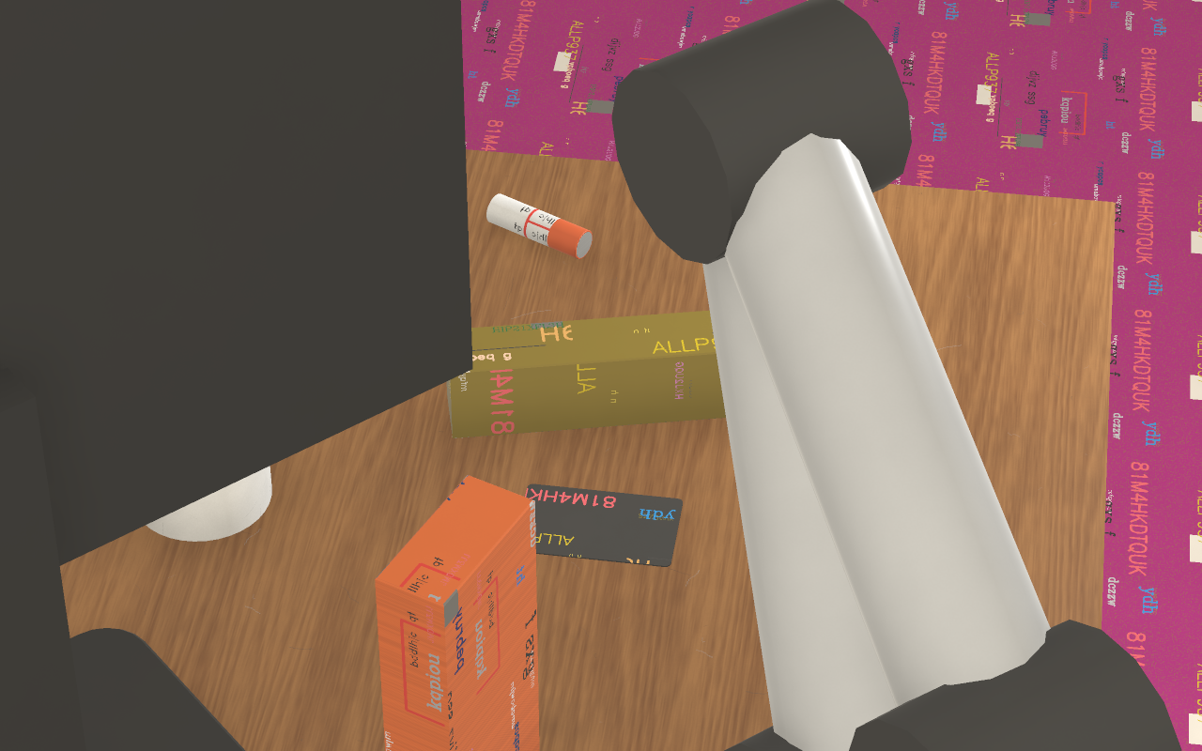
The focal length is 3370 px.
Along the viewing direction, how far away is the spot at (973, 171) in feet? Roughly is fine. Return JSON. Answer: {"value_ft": 11}
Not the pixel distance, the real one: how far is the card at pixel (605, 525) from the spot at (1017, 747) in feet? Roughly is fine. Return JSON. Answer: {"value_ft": 2}
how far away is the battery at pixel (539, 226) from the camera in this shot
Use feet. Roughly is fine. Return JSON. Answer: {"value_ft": 7}
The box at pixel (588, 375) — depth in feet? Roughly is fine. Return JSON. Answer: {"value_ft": 6}
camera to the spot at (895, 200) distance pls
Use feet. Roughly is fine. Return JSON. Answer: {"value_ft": 7}
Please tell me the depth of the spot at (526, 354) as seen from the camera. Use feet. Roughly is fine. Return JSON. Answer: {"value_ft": 6}
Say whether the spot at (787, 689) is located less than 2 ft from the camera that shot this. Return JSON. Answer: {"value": false}
